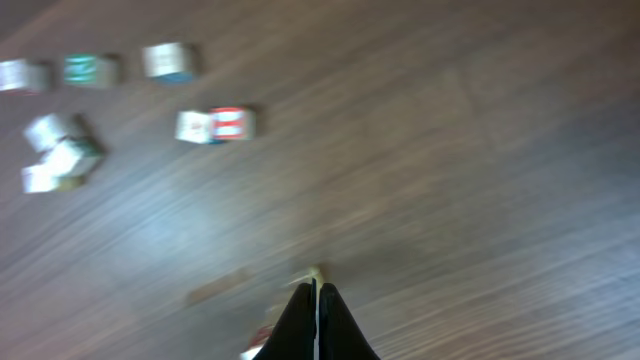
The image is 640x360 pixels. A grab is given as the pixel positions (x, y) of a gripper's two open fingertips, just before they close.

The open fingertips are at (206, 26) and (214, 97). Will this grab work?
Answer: No

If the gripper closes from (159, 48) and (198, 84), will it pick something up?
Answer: Yes

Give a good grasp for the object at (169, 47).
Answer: [[171, 36], [180, 96]]

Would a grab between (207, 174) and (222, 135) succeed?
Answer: No

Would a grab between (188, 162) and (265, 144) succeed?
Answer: No

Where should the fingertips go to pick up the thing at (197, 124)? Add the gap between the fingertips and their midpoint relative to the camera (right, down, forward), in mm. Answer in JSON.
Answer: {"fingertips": [[219, 103], [224, 153]], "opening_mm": 54, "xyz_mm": [-102, -55, 350]}

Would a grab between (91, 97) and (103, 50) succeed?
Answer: Yes

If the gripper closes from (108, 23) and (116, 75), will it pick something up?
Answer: No

